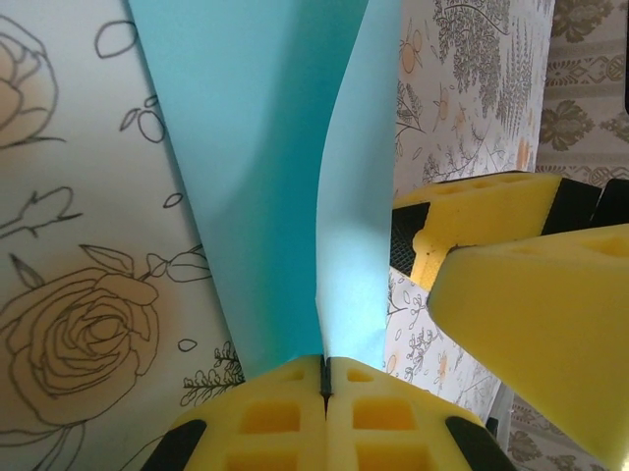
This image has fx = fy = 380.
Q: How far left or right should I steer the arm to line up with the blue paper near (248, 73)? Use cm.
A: 1.6 cm left.
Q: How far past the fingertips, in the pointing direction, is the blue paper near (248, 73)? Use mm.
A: About 13 mm.
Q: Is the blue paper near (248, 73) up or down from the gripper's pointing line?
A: Up.
